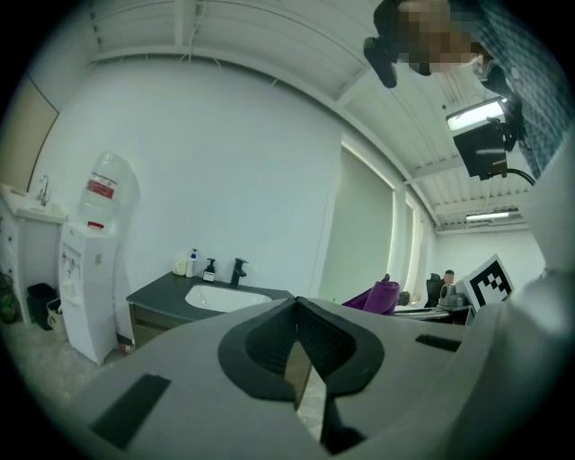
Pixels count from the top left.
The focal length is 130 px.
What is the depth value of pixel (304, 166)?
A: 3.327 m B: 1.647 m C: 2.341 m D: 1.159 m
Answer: D: 1.159 m
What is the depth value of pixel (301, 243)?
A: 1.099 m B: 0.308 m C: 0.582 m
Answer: A: 1.099 m
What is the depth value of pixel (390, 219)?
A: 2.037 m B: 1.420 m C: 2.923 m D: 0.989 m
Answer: A: 2.037 m
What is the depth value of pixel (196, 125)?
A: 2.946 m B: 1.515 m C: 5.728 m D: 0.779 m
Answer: D: 0.779 m
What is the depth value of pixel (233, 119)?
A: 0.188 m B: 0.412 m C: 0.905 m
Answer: C: 0.905 m
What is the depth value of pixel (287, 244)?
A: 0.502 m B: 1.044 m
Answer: B: 1.044 m
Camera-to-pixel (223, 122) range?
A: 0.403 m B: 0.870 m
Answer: B: 0.870 m
